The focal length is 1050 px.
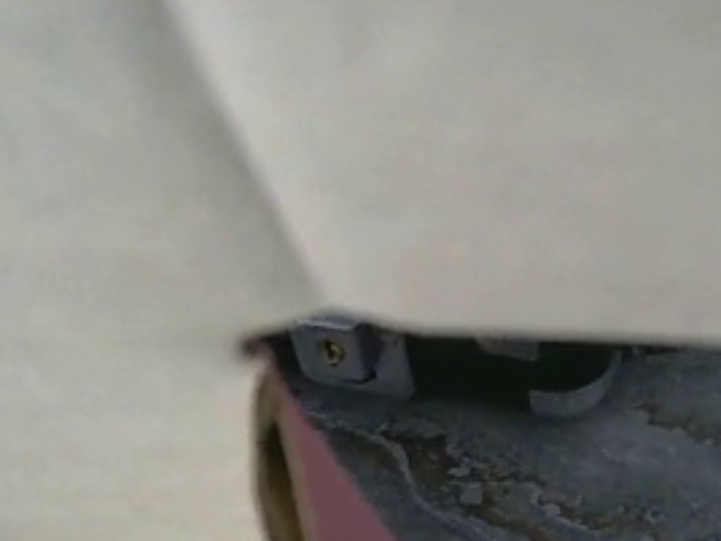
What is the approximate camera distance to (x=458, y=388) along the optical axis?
220mm

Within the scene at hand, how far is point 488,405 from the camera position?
0.231 metres

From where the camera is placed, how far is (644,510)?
0.657ft

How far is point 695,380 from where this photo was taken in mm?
225

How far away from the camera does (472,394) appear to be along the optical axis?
0.723ft

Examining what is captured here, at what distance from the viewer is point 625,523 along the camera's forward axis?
0.652ft
